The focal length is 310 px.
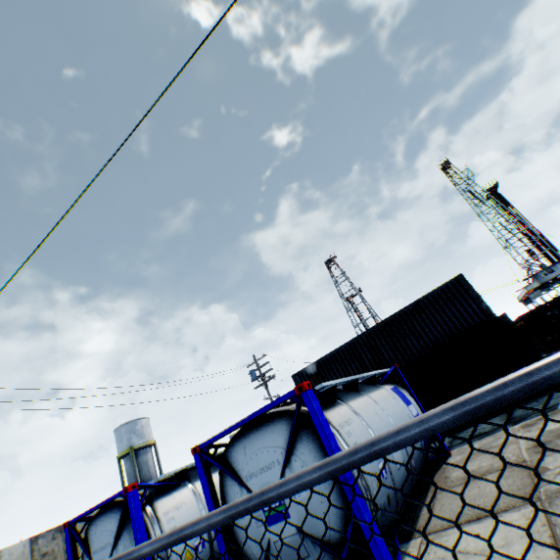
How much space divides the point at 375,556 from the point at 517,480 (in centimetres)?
353

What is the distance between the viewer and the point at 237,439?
5966mm

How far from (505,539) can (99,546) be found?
27.4 ft

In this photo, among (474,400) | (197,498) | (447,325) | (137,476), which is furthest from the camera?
(137,476)

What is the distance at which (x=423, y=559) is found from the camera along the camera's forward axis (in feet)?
15.7

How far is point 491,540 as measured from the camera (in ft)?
14.4

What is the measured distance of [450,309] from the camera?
16977 millimetres

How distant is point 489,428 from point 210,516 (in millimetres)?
12196

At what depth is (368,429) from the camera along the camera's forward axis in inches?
245

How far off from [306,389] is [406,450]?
3.83 m

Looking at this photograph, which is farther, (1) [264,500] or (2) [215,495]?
(2) [215,495]

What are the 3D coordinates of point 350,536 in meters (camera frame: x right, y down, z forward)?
(1.03, 3.74, 4.48)

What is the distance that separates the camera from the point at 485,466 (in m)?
7.24

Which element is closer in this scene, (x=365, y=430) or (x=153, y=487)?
(x=365, y=430)

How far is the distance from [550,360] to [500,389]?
15cm

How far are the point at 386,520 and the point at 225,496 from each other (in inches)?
113

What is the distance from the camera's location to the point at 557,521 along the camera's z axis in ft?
13.5

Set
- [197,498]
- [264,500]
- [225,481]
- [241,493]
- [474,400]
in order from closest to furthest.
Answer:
[474,400], [264,500], [241,493], [225,481], [197,498]

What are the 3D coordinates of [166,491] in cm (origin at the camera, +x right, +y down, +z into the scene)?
(-288, 546, 793)

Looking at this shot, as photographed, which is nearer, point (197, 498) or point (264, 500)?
point (264, 500)

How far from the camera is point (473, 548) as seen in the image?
443 cm

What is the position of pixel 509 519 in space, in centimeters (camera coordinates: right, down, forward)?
(349, 367, 470)

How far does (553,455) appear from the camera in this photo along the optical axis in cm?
605
